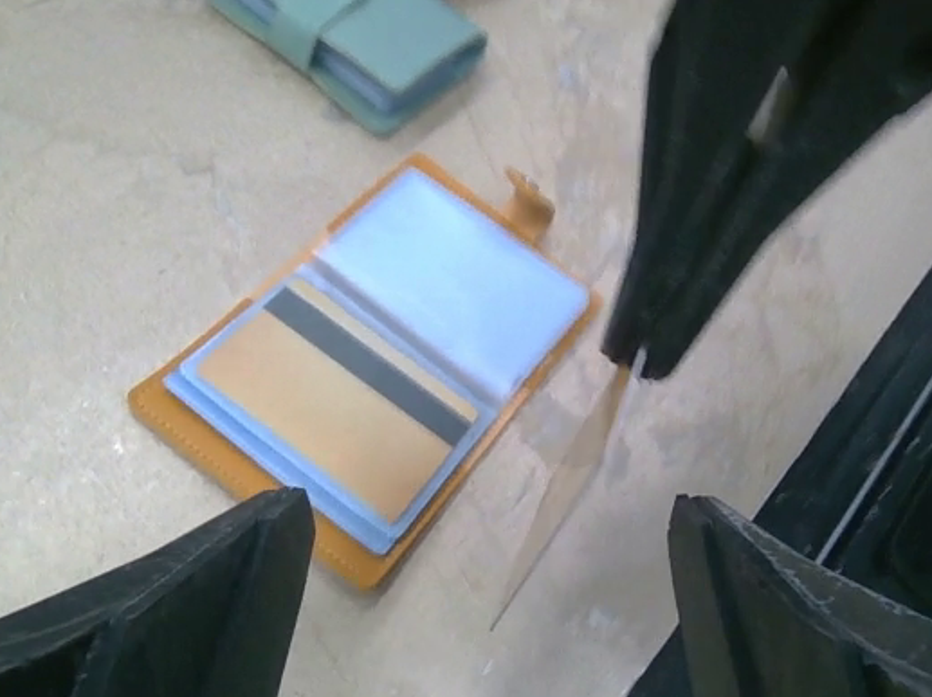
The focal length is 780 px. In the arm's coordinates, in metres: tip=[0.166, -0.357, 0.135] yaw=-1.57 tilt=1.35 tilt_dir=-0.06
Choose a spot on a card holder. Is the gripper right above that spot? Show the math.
Card holder: pixel (323, 0)
Spot straight below the gripper: (401, 636)
Offset right in the image: about -0.059 m
Offset up in the image: about 0.248 m
Image right, in the arm's axes = (cos(yaw), sin(yaw)) = (cos(-1.57), sin(-1.57)) = (0.001, -1.000)
Image up, in the arm's axes = (-sin(yaw), cos(yaw)) = (1.000, 0.001)
Move = offset right * image right + offset up * image up = -0.059 * (0.001, -1.000) + 0.248 * (1.000, 0.001) = (0.248, 0.059) m
New position = tip + move = (0.166, -0.357) + (0.248, 0.059) = (0.414, -0.298) m
Length of the move = sqrt(0.248^2 + 0.059^2) = 0.255 m
Lined up (within 0.02 m)? 0.255 >= 0.02, so no
